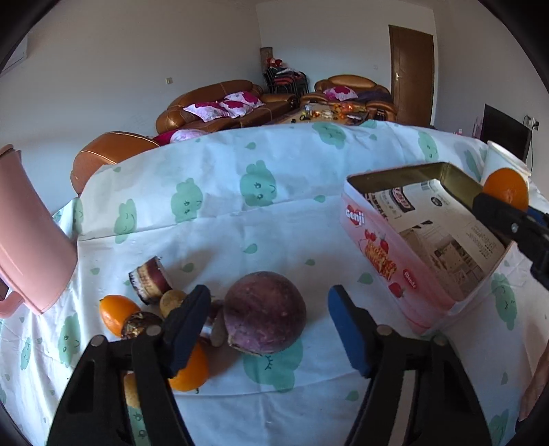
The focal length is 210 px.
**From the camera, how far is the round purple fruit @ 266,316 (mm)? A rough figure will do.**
It's roughly 101 mm from the lens.

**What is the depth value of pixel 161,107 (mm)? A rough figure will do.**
1986 mm.

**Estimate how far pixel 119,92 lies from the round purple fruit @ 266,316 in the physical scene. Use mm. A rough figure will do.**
Just about 2616 mm.

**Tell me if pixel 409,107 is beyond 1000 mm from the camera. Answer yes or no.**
yes

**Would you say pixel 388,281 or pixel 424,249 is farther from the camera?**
That's pixel 424,249.

